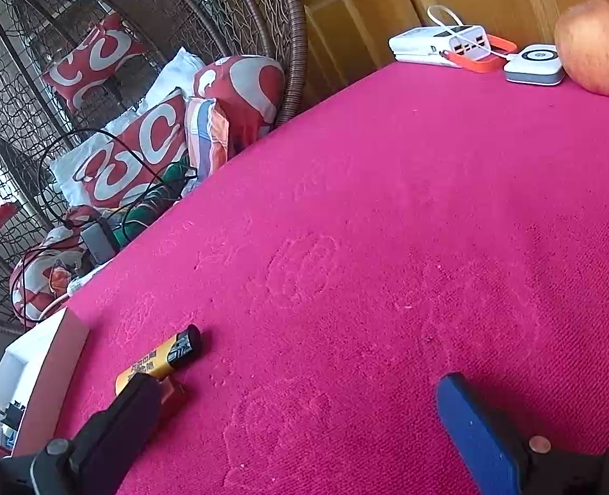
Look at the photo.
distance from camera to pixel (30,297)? 447 millimeters.
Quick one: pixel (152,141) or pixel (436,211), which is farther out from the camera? Pixel (152,141).
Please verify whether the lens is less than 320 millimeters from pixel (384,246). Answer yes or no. Yes.
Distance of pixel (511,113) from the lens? 208 millimeters.
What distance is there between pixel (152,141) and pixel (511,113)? 809 millimeters.
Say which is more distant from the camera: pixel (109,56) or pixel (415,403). Pixel (109,56).
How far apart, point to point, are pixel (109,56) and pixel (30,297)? 704 millimeters.
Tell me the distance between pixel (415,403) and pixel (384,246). 92 millimeters.
